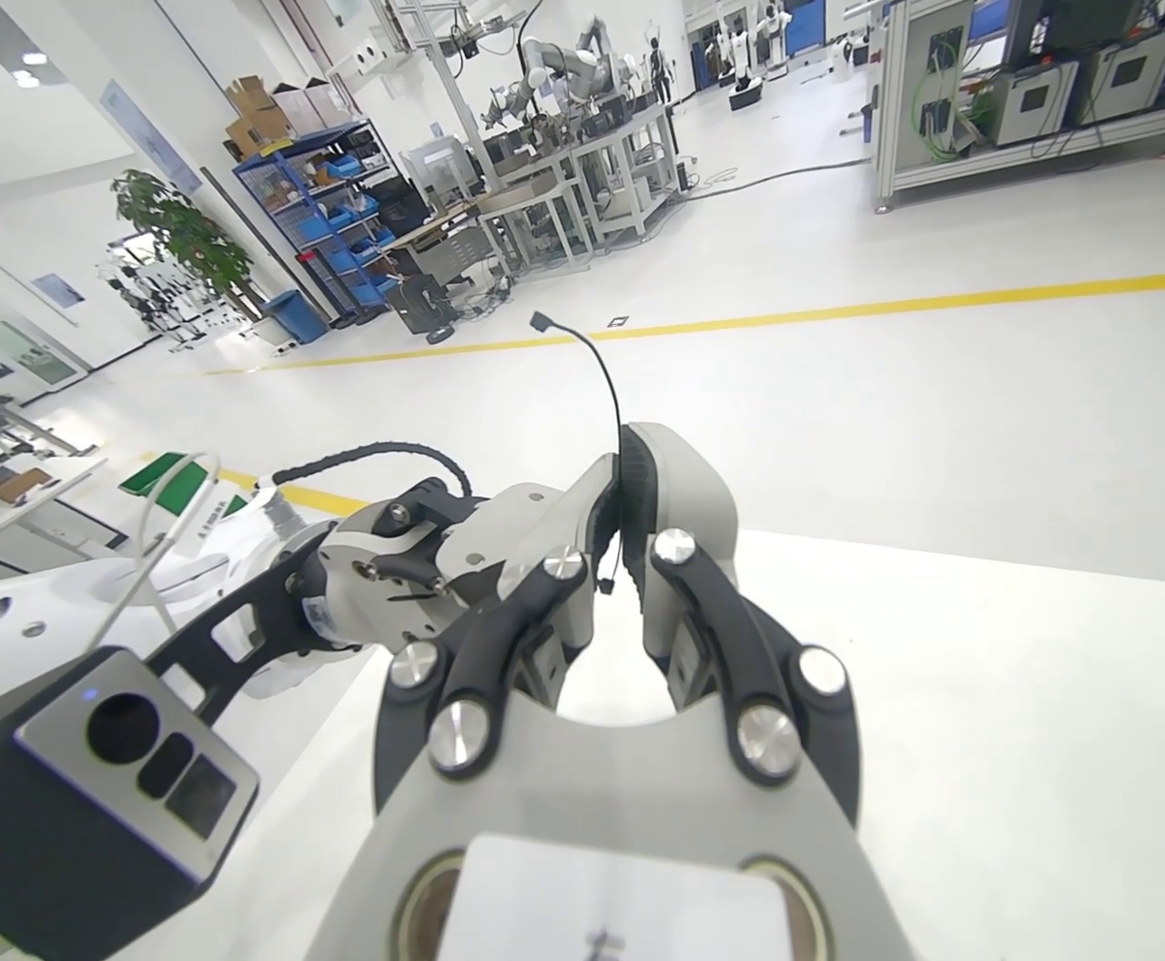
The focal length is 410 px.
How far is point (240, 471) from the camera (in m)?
2.831
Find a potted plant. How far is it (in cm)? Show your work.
Location: (151, 205)
Opposite edges: (178, 258), (211, 220)
Size in the image = √((211 − 178)² + (258 − 220)²) = 50 px
Real size ≈ 57.4 cm
Distance from the camera = focal length × real size / size in the image = 410 × 57.4 / 50 = 470.7 cm
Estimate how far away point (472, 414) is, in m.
2.390
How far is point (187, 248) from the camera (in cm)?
456.6
